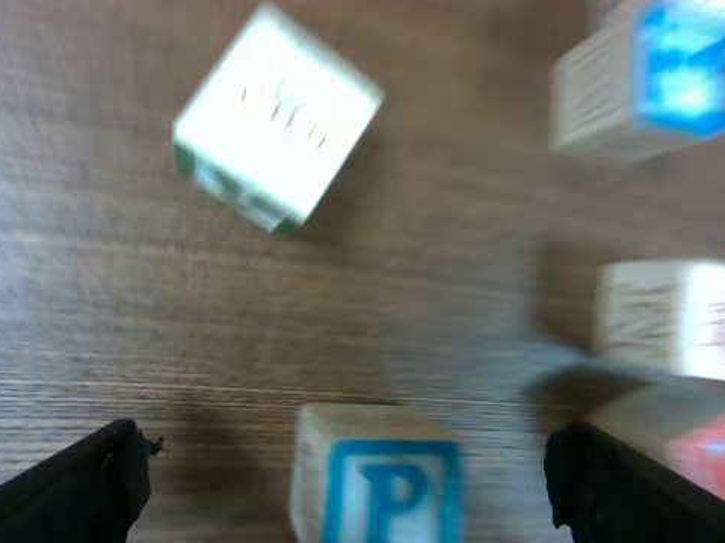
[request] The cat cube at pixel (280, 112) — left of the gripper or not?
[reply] Yep.
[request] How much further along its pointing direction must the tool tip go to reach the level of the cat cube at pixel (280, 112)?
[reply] Approximately 26 mm.
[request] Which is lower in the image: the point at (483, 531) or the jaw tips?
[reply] The point at (483, 531).
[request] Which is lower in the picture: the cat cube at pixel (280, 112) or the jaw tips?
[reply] The jaw tips.
